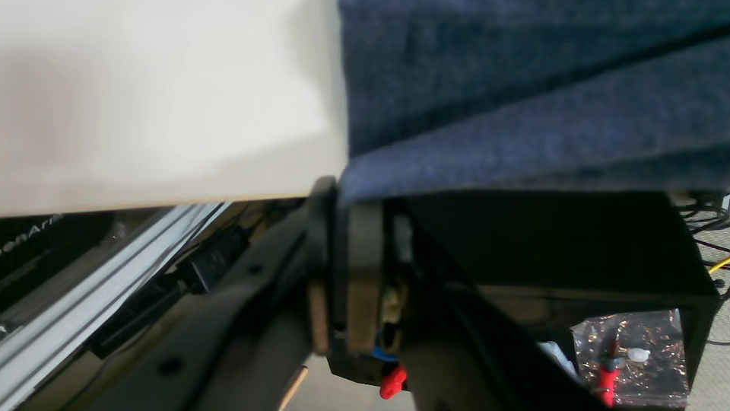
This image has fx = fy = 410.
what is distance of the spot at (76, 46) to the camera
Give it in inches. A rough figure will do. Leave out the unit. 6
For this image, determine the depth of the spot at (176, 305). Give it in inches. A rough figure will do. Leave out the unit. 24
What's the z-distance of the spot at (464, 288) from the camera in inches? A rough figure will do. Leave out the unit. 3
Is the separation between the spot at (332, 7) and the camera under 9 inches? Yep
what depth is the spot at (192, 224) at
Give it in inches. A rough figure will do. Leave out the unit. 24
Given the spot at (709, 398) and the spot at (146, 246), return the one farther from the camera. spot at (709, 398)
